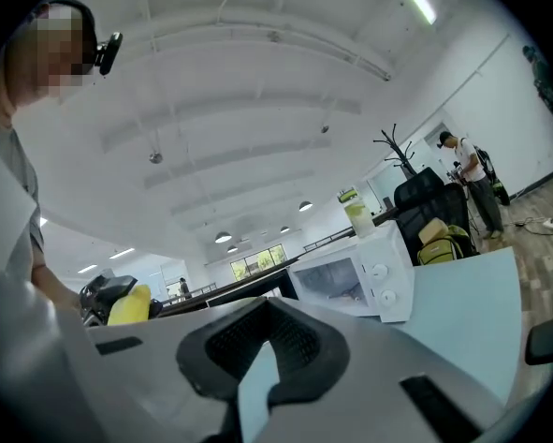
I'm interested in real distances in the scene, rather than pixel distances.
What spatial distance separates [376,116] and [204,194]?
5.251 m

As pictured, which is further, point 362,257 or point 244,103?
point 244,103

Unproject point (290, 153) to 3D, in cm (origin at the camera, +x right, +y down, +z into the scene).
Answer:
(43.0, -205.4, 402.9)

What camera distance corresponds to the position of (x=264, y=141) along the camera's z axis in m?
3.273

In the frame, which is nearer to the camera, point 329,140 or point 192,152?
point 192,152

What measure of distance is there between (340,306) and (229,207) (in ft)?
16.225

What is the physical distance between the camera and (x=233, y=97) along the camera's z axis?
6.280 ft

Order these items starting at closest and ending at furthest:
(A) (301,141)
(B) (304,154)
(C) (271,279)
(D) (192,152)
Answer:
(C) (271,279)
(D) (192,152)
(A) (301,141)
(B) (304,154)

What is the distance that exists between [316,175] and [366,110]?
3.034m

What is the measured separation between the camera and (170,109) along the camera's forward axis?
1.519 m

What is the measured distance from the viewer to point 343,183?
4800 millimetres

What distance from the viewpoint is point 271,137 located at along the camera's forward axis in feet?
10.567

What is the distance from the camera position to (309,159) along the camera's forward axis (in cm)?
463.5

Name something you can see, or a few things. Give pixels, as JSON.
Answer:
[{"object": "corn", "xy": [129, 307]}]

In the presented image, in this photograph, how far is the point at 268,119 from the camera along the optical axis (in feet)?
8.802

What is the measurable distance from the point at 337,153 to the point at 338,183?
110.6 centimetres

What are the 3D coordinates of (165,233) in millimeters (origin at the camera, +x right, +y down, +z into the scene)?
(-3875, 406, 4139)

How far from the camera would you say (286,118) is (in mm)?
2833
